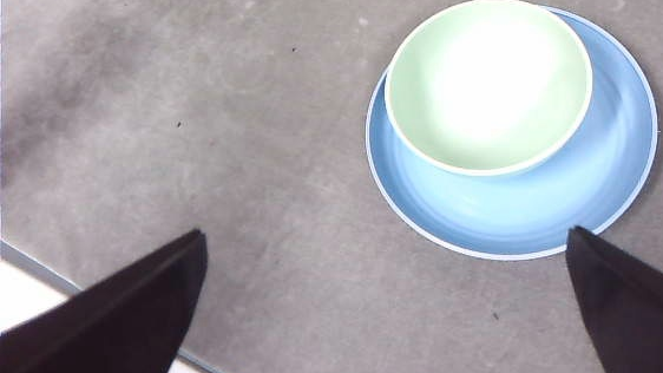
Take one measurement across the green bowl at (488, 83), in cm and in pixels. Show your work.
Actual size ≈ 14.0 cm
Opposite edges: (386, 87), (591, 87)
Apparent size = 591 − 386 = 205 px
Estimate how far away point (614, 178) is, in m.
0.357
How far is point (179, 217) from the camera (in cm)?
43.4
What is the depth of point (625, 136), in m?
0.370
